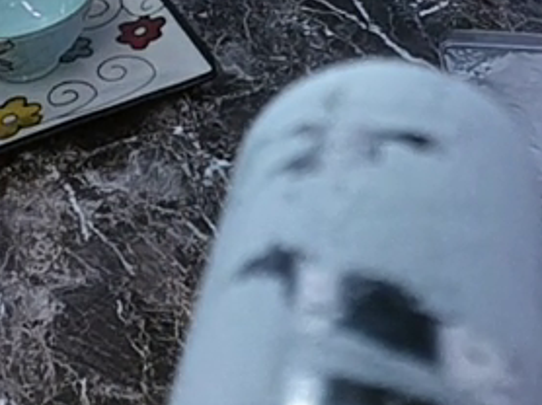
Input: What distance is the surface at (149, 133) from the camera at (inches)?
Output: 18
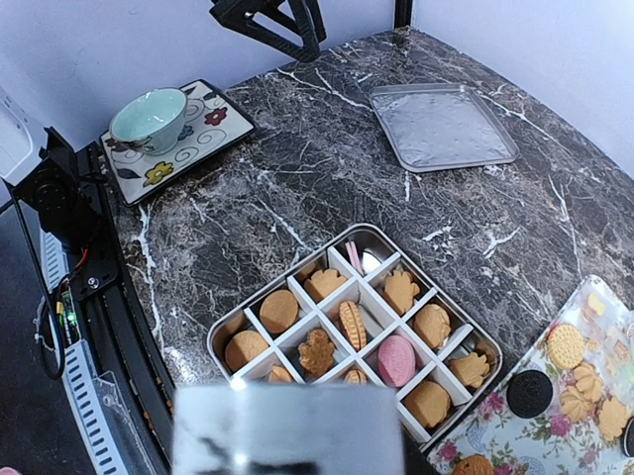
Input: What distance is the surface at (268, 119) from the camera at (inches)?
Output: 19
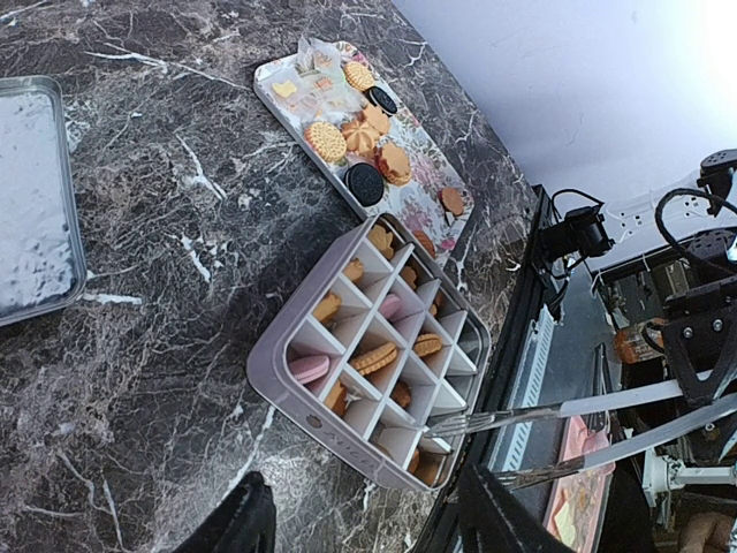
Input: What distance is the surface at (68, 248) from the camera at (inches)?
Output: 8
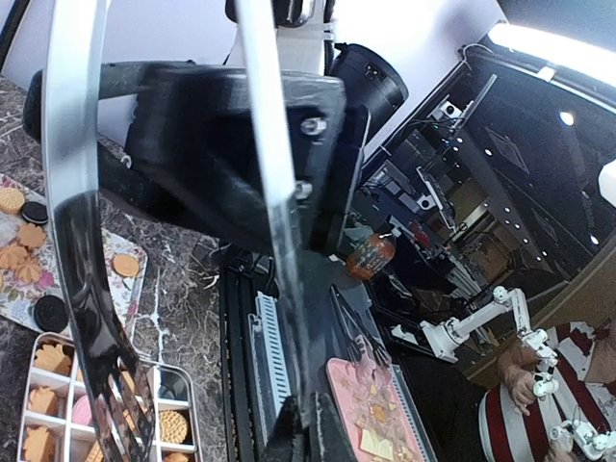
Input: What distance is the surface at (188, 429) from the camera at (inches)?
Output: 12
